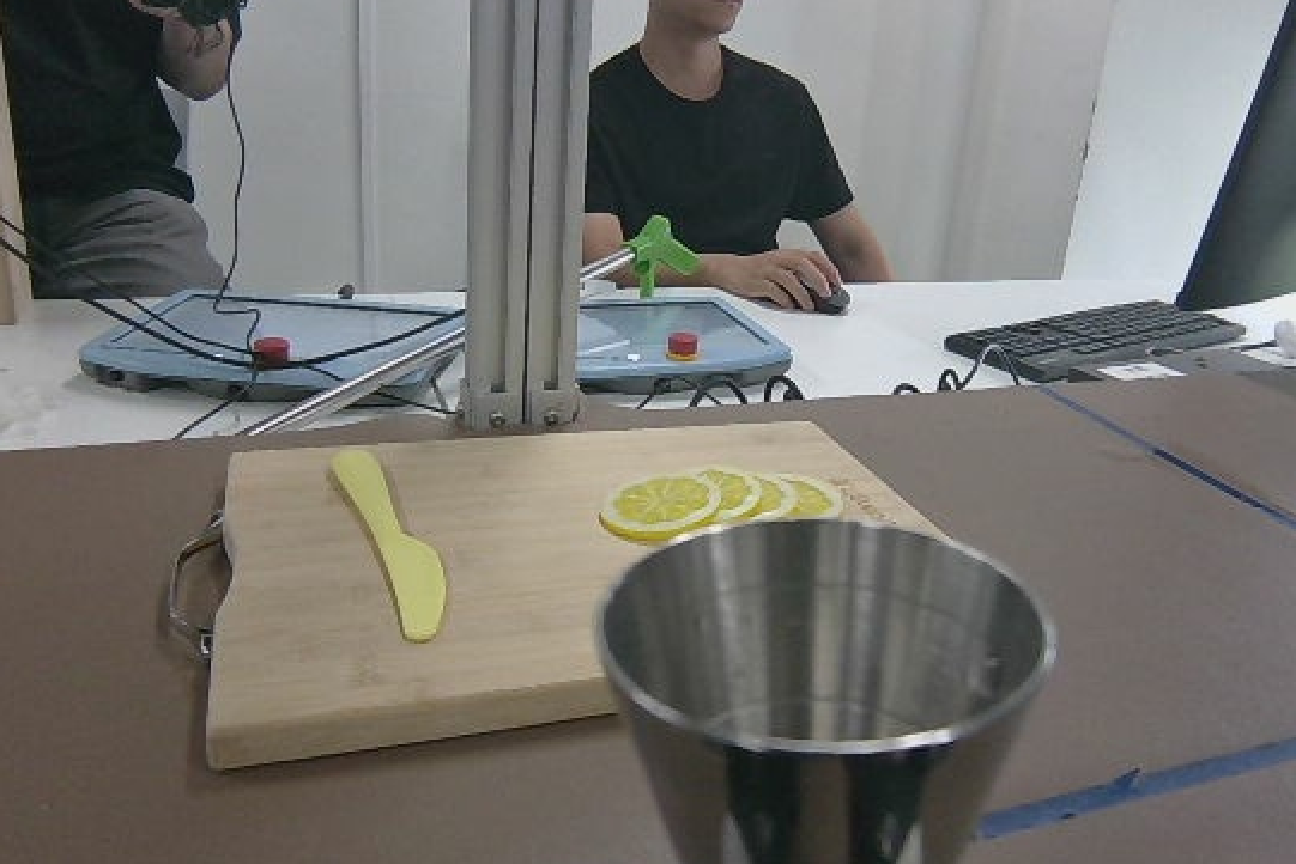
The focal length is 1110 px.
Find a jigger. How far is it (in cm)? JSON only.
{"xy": [827, 683], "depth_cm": 15.0}
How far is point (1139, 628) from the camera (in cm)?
51.5
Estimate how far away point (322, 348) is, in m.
1.010
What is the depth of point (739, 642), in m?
0.149
